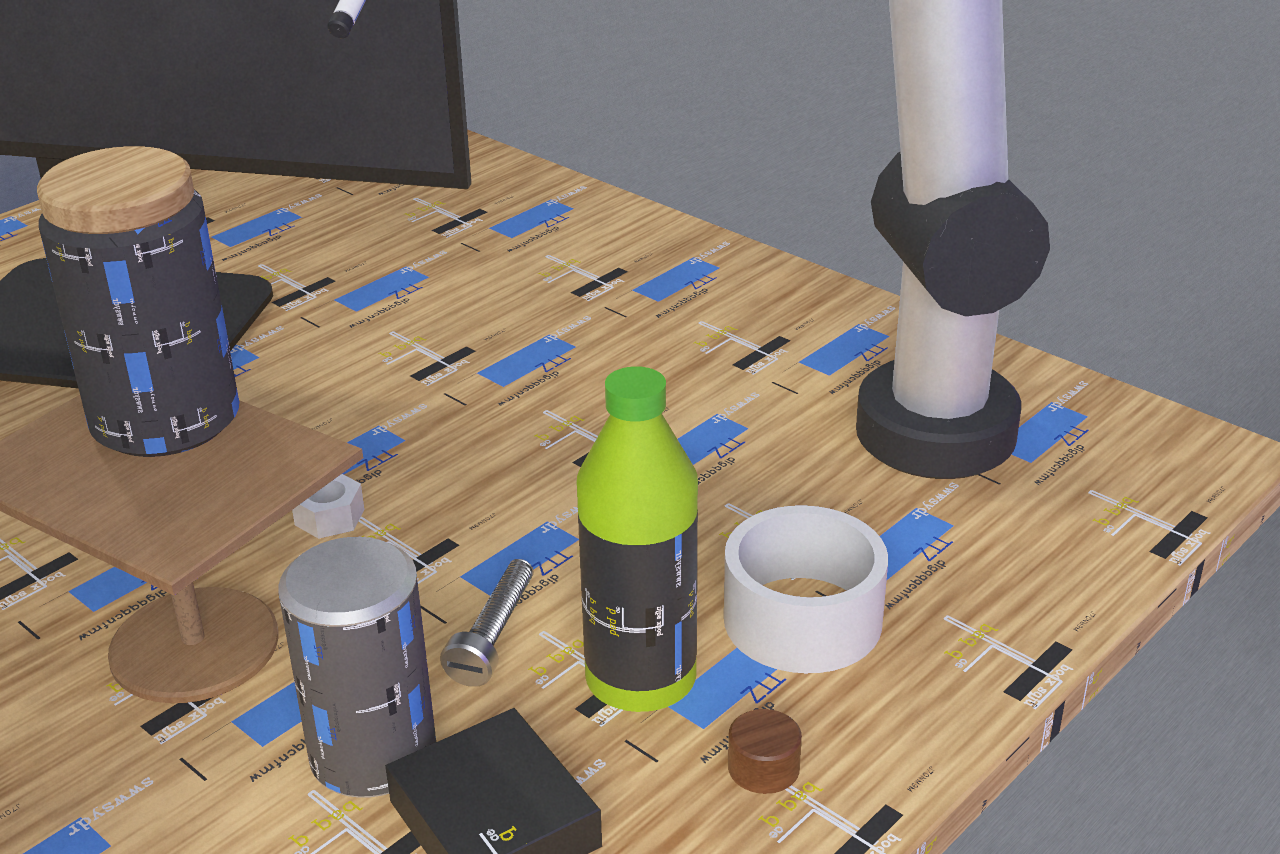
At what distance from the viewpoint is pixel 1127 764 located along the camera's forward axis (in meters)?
1.903

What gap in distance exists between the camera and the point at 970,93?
2.965 ft

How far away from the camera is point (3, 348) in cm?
117.0

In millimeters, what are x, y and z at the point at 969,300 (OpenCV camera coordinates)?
(199, -77, 965)

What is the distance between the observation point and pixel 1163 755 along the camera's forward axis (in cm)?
191.5

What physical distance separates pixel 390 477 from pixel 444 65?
27.0 cm

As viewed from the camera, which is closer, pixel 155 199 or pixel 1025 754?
pixel 155 199

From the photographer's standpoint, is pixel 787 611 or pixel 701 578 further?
pixel 701 578

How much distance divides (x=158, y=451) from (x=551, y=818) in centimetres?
28.0

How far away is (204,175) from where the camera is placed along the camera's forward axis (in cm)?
144.1

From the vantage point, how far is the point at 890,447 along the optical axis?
103.2 cm

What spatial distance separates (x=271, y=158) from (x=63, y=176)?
1.050 feet

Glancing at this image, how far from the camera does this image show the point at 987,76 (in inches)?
35.53

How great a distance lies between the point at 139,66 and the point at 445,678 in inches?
19.19

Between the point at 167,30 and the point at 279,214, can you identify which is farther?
the point at 279,214

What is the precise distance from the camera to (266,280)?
125.2 cm

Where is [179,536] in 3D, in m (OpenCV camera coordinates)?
(-0.225, 0.054, 0.779)
